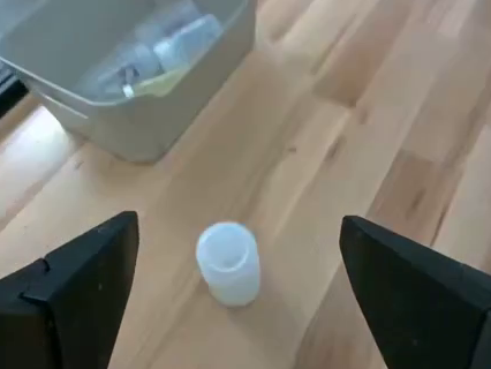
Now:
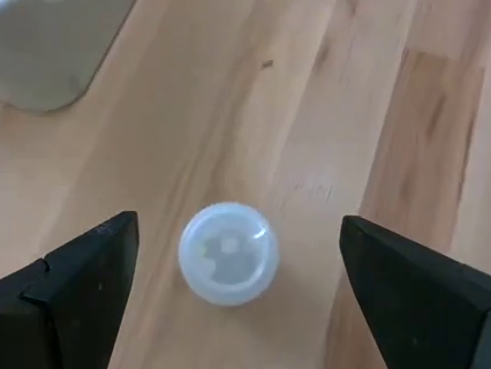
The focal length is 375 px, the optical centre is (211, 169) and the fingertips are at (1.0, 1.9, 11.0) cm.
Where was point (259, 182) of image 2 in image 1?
[270, 233]
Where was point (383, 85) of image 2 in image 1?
[377, 175]
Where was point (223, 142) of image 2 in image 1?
[250, 200]
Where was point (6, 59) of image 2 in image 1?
[125, 127]
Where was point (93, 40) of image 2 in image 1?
[177, 121]
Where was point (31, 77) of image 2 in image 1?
[135, 140]
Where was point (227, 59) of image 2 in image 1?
[264, 144]
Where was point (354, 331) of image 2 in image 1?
[322, 343]
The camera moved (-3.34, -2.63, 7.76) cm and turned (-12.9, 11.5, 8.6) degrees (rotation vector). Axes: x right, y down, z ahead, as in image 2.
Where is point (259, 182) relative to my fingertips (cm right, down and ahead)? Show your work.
In image 1: (270, 233)
Lens distortion: small
Corrected for the turn = (270, 233) rotated by (12.9, -11.5, -8.6) degrees = (196, 144)
Parallax in x = 196 - 259 = -63 px
Pixels from centre = 196 - 211 = -15 px
Depth = (focal length × move right - pixels from centre × move ahead) / parallax = (375 × (-3.34) - (-15) × 7.76) / (-63) = (-1252.5 - (-116.4)) / (-63) = -1136.1 / (-63) = 18.0 cm
Right of the camera = (x - centre x) × depth / focal length = (259 - 211) × 18.0 / 375 = 2.3 cm
Down from the camera = (y - centre y) × depth / focal length = (182 - 169) × 18.0 / 375 = 0.6 cm
From the fingertips = (right, down, depth) - fingertips = (2.3, 0.6, 18.0) - (1.0, 1.9, 11.0) = (1.3, -1.3, 7.0) cm
If I closed now, would that point be between the fingertips? no
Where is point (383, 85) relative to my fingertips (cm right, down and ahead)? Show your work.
In image 1: (377, 175)
Lens distortion: small
Corrected for the turn = (377, 175) rotated by (12.9, -11.5, -8.6) degrees = (289, 73)
Parallax in x = 289 - 383 = -94 px
Pixels from centre = 289 - 211 = 78 px
Depth = (focal length × move right - pixels from centre × move ahead) / parallax = (375 × (-3.34) - 78 × 7.76) / (-94) = (-1252.5 - 605.28) / (-94) = -1857.78 / (-94) = 19.8 cm
Right of the camera = (x - centre x) × depth / focal length = (383 - 211) × 19.8 / 375 = 9.1 cm
Down from the camera = (y - centre y) × depth / focal length = (85 - 169) × 19.8 / 375 = -4.4 cm
From the fingertips = (right, down, depth) - fingertips = (9.1, -4.4, 19.8) - (1.0, 1.9, 11.0) = (8.1, -6.3, 8.8) cm
If I closed now, would that point be between the fingertips? no
